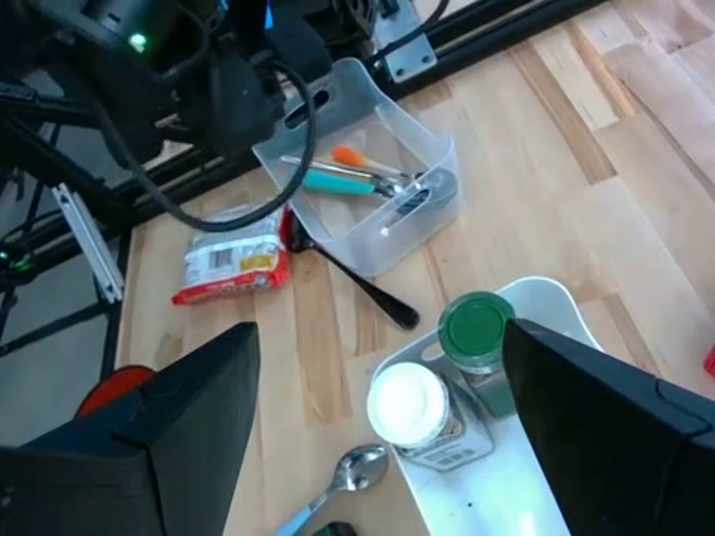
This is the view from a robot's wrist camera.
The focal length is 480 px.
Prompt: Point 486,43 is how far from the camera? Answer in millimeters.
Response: 514 millimeters from the camera.

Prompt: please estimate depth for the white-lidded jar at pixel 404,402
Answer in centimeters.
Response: The white-lidded jar at pixel 404,402 sits about 26.4 centimeters away.

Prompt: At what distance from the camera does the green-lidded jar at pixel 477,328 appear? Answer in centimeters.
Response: Estimated at 26.6 centimeters.

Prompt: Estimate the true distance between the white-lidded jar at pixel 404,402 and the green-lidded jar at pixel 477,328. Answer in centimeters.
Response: Around 5.7 centimeters.

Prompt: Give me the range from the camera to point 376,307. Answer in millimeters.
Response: Roughly 432 millimeters.

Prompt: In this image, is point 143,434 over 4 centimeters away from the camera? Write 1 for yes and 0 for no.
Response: 1

